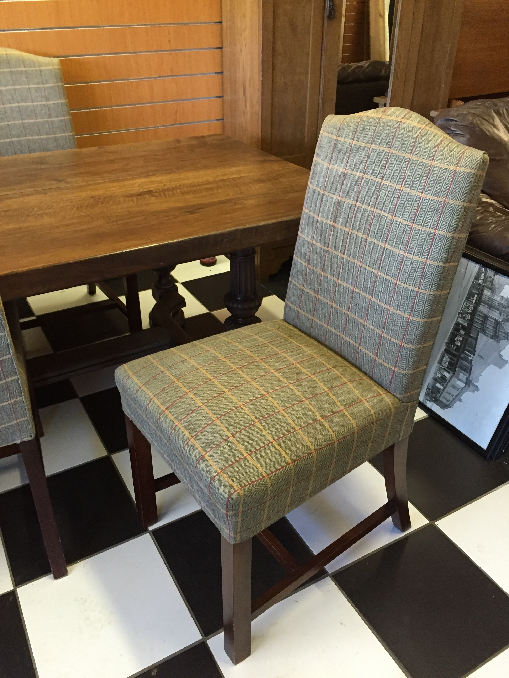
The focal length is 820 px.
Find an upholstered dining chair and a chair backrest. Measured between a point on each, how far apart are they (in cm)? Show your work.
Upholstered dining chair: at (315, 356), depth ≈ 168.3 cm
Chair backrest: at (382, 241), depth ≈ 157.0 cm
Offset across the image ≈ 25.2 cm
Depth offset = 168.3 − 157.0 = 11.3 cm
Straight-line distance = √(offset across the image² + depth offset²) = √(25.2² + 11.3²) = 27.6 cm
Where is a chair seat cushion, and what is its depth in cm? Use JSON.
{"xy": [258, 420], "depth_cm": 151.5}
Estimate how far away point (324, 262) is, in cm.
169.8
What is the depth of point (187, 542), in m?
1.85
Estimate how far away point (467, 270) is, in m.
2.11
